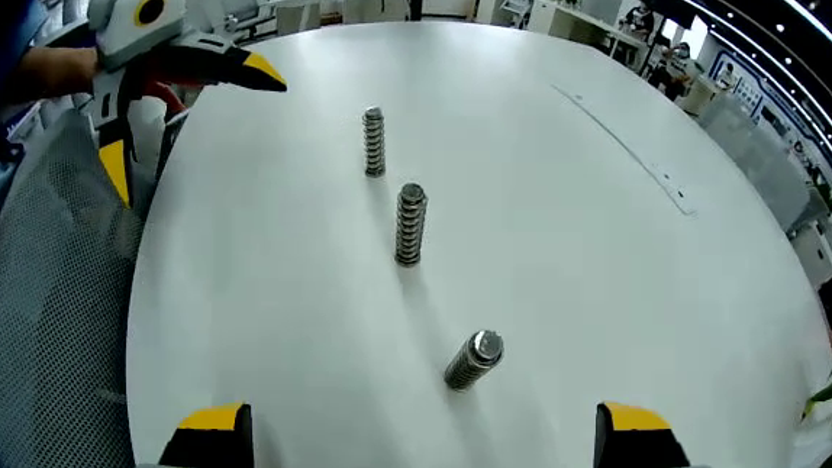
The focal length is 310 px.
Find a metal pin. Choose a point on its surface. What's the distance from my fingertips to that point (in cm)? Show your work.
Where the fingertips would meet: pixel (435, 405), depth ≈ 12.5 cm
Metal pin: pixel (480, 355), depth ≈ 11.7 cm
Forward = object depth - fingertip depth = 11.7 - 12.5 = -0.8 cm
Right of the fingertips ≈ 1.8 cm
Down from the fingertips ≈ -2.6 cm
Straight-line distance = √(forward² + right² + down²) = √((-0.8)² + 1.8² + (-2.6)²) = 3.3 cm
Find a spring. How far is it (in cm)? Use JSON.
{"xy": [373, 120], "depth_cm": 19.7}
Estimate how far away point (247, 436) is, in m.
0.076
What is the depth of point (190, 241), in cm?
18.8
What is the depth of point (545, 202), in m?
0.244
